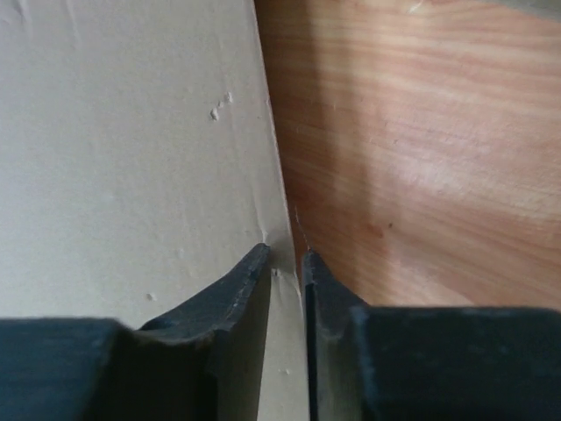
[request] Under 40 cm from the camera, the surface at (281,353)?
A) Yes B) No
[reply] A
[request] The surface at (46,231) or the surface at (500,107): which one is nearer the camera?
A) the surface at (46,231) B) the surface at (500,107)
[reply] B
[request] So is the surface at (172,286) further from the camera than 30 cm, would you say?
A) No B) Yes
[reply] A
